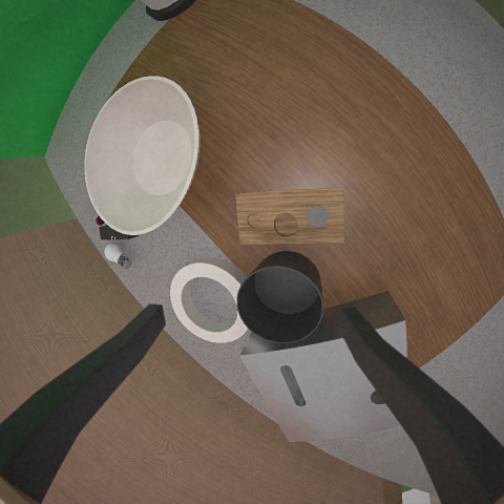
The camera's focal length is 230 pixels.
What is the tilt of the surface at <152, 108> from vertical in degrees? 36
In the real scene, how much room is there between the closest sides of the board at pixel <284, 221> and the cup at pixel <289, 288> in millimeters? 11
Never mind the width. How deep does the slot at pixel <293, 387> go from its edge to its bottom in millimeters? 14
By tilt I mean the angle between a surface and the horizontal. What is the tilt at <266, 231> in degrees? 0
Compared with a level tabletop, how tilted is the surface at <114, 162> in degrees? 54
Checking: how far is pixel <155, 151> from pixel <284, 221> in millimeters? 185
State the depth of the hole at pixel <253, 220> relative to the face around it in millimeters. 4
